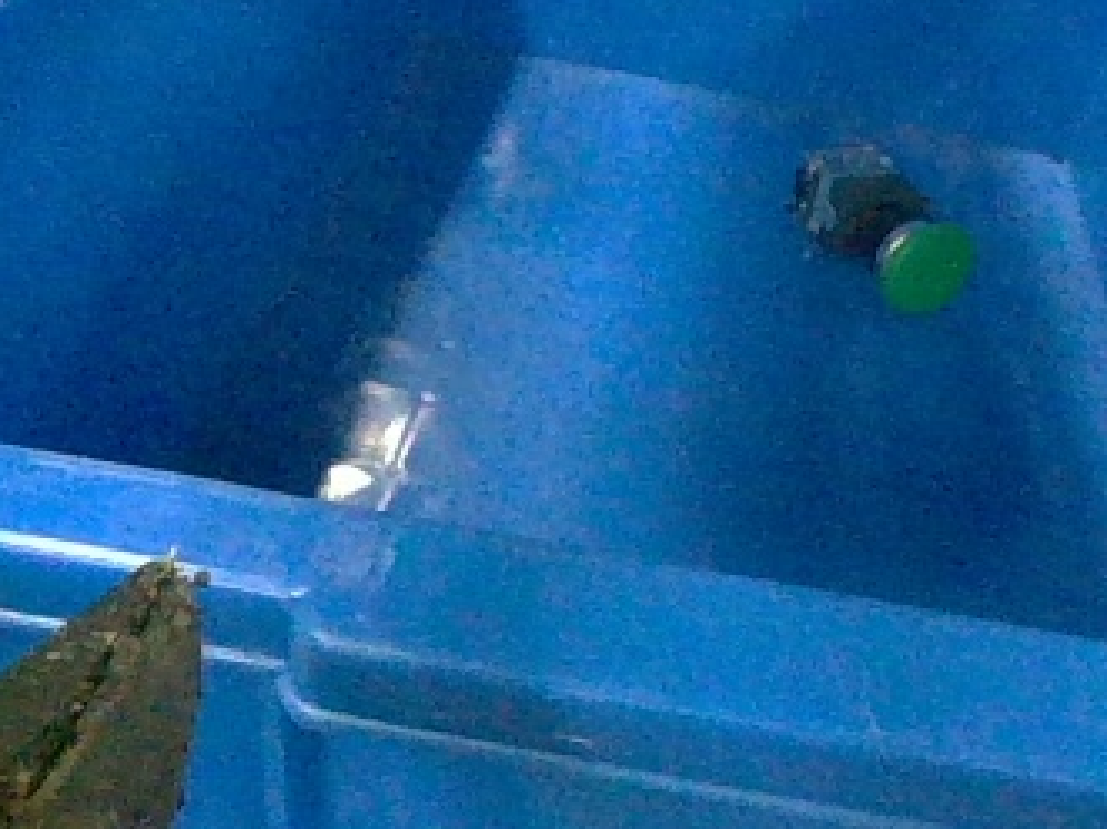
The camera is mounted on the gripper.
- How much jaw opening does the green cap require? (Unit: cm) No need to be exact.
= 4
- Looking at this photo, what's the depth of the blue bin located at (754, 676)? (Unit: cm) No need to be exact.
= 16
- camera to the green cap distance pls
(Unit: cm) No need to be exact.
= 50
